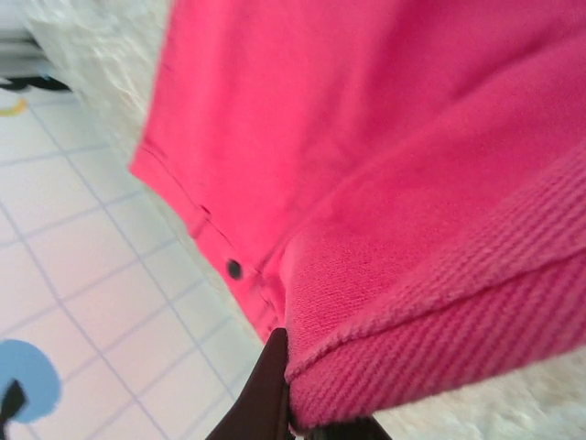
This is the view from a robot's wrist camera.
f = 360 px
<question>At what distance from the camera does the spot at pixel [135, 349] appear?
[A] 42 centimeters [B] 25 centimeters</question>
<answer>A</answer>
<question>I'd like to know the distance between the spot at pixel [135, 349] and the spot at pixel [23, 341].
[A] 6 centimeters [B] 21 centimeters [C] 11 centimeters [D] 39 centimeters</question>
<answer>C</answer>
<question>Is the spot at pixel [516, 150] less than 30 centimeters out from the lens?
[A] No [B] Yes</question>
<answer>B</answer>
<question>Along the viewing direction, how far away is the spot at pixel [23, 341]?
[A] 302 centimeters [B] 149 centimeters [C] 73 centimeters [D] 36 centimeters</question>
<answer>D</answer>
<question>How far away does the spot at pixel [157, 260] sit from the point where this was shot?
[A] 27 centimeters [B] 49 centimeters</question>
<answer>B</answer>
<question>What's the camera depth reading for the spot at pixel [16, 316]?
[A] 36 centimeters [B] 17 centimeters</question>
<answer>A</answer>
<question>Which of the two, the spot at pixel [63, 231] or the spot at pixel [275, 159], is further from the camera?
[A] the spot at pixel [63, 231] [B] the spot at pixel [275, 159]</question>
<answer>A</answer>
